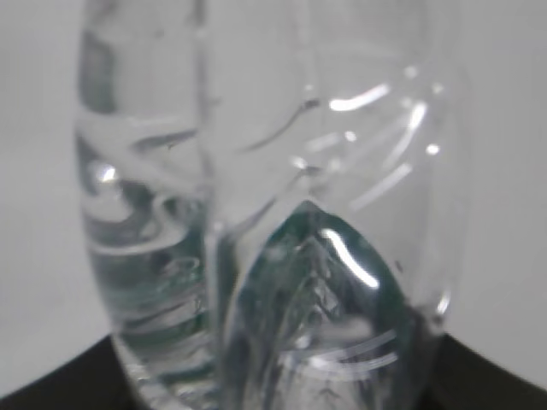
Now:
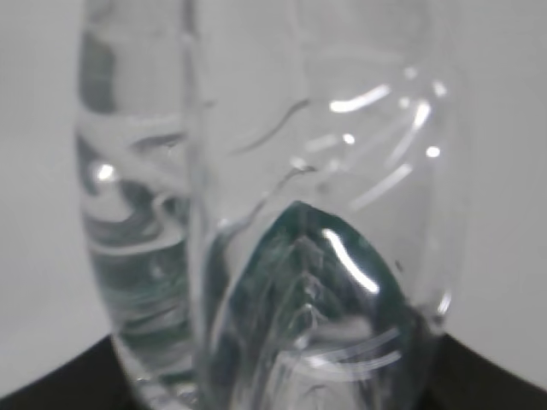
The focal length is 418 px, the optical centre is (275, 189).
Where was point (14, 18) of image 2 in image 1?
[21, 24]
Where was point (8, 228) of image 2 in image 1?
[20, 232]
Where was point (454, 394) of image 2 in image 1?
on the gripper
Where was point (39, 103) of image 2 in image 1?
[49, 108]
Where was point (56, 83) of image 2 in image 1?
[65, 87]
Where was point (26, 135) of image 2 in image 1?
[36, 139]
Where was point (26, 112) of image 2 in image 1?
[35, 117]
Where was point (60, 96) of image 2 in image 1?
[69, 100]
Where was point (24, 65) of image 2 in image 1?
[33, 70]
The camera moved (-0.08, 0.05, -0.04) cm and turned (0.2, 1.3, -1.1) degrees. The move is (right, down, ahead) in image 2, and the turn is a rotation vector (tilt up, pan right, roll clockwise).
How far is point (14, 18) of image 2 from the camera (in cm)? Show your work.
Same point in image 1: (21, 24)
Lens distortion: small
With the camera's turn undone = (21, 24) rotated by (-0.2, -1.3, 1.1) degrees = (11, 18)
Shift in x = 11 - 14 = -3 px, too small to triangulate
Depth by eye ≈ 25.2 cm
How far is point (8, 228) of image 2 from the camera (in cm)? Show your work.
Same point in image 1: (20, 232)
Lens distortion: small
With the camera's turn undone = (20, 232) rotated by (-0.2, -1.3, 1.1) degrees = (6, 229)
Shift in x = 6 - 8 = -2 px, too small to triangulate
Depth by eye ≈ 25.2 cm
